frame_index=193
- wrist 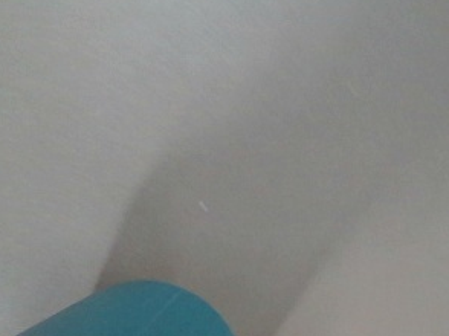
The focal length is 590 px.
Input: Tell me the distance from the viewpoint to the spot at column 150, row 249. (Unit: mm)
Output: Maybe 239 mm.
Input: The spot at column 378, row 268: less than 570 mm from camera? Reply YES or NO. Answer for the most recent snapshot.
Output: YES
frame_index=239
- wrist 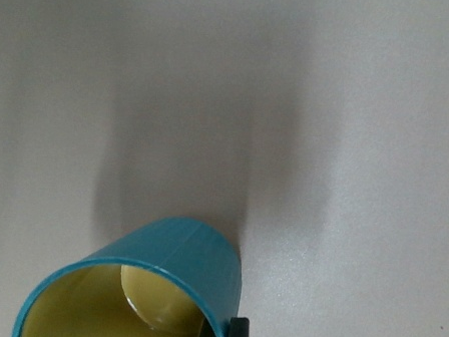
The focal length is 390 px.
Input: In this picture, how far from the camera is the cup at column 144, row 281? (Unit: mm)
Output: 216 mm or so.
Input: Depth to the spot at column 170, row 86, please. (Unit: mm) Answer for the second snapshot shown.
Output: 220 mm.
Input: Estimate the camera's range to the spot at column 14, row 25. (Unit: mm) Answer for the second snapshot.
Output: Somewhere near 226 mm.
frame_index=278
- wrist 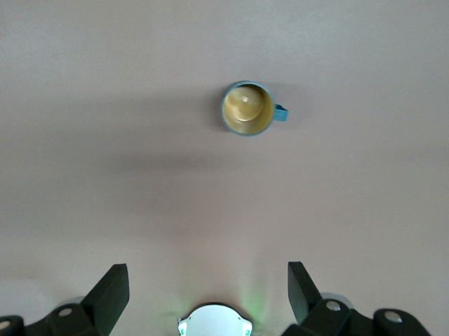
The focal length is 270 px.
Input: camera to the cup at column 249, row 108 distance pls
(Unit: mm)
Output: Looks like 490 mm.
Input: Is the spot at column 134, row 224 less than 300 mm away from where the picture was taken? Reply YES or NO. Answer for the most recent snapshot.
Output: NO
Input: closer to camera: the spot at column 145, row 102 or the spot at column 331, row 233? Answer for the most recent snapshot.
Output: That's the spot at column 145, row 102.
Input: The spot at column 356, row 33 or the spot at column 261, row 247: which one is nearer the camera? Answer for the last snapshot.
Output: The spot at column 356, row 33 is closer to the camera.
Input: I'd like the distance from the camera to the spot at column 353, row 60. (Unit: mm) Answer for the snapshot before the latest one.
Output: It's roughly 209 mm from the lens.
